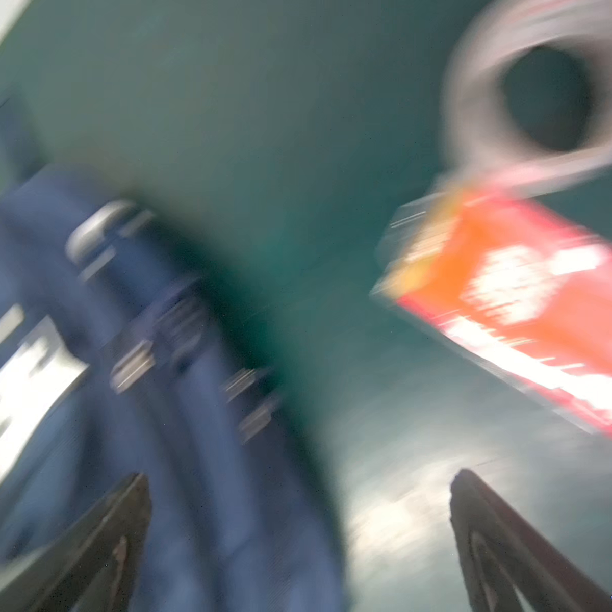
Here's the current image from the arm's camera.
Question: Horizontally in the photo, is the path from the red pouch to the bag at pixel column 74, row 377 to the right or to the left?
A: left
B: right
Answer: A

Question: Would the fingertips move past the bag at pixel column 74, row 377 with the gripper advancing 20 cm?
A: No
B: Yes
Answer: B

